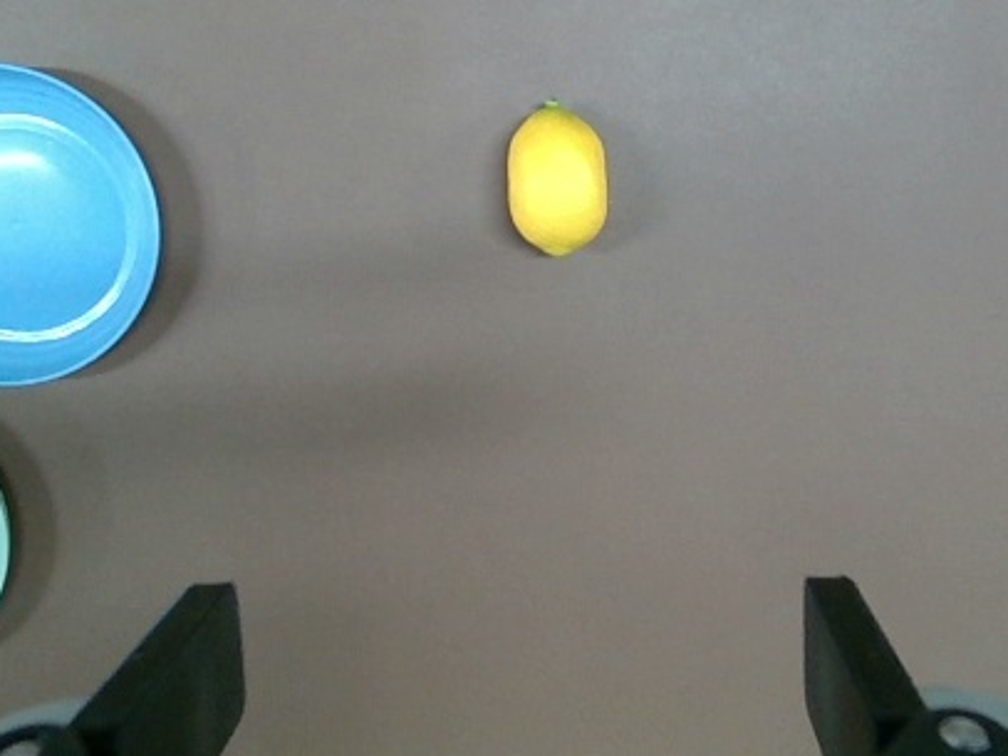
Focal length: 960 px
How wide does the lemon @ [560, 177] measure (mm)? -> 59
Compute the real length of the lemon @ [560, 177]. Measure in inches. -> 3.6
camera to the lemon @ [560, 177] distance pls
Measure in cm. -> 55.1
